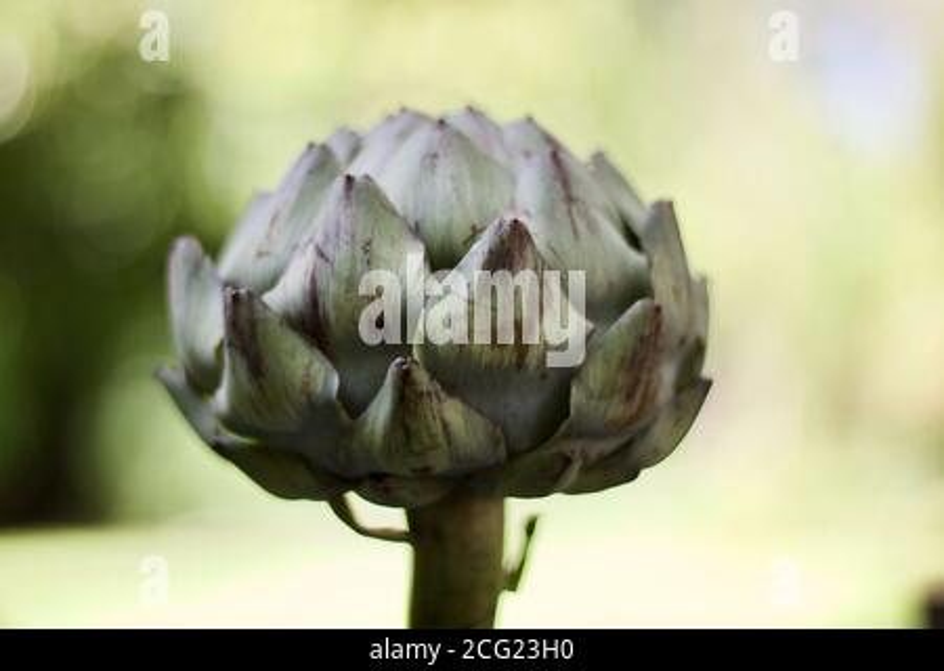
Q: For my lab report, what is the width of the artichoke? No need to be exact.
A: The real-world width of the artichoke is close to 10 centimetres.
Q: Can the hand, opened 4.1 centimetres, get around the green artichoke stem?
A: yes
